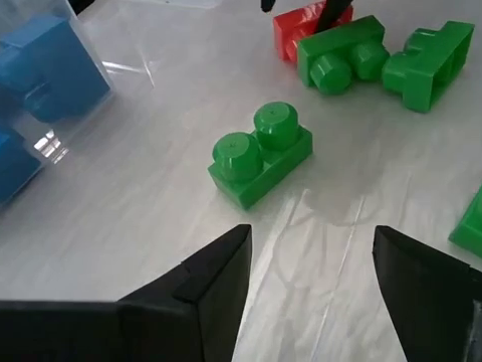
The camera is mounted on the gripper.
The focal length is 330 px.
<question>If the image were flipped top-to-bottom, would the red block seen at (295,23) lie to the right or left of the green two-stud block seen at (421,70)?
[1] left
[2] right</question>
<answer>1</answer>
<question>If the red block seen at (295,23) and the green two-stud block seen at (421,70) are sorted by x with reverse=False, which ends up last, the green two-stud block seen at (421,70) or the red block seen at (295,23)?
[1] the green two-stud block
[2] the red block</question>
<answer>1</answer>
